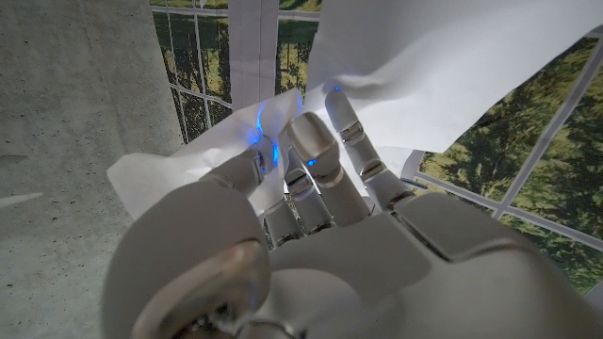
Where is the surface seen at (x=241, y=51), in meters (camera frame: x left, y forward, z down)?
(0.133, 0.505, -0.273)

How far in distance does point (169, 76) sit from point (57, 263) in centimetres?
65.1

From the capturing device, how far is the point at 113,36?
623 millimetres

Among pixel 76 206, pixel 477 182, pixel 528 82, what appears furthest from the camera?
pixel 76 206

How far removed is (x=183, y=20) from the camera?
0.585 m

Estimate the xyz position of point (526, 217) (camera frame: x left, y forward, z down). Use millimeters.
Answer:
(-313, 286, 54)

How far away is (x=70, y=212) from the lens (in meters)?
0.653

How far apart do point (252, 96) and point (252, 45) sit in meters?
0.104

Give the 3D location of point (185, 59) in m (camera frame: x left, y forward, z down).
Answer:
(0.340, 0.638, -0.321)

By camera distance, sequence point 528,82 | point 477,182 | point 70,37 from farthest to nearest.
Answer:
point 70,37
point 477,182
point 528,82

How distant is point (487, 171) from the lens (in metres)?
0.295

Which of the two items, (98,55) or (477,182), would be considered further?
(98,55)

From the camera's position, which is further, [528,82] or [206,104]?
[206,104]

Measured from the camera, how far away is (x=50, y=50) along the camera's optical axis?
53.4 centimetres

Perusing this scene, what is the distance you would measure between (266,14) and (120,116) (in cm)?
58.9

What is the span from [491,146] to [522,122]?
0.124 feet

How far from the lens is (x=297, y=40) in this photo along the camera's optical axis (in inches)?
16.43

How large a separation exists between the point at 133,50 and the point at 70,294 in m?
0.780

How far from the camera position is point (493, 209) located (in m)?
0.303

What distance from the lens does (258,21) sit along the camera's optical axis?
1.484ft

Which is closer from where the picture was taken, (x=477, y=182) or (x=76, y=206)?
(x=477, y=182)

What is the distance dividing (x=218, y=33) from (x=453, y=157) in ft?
1.879

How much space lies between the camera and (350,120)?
131mm
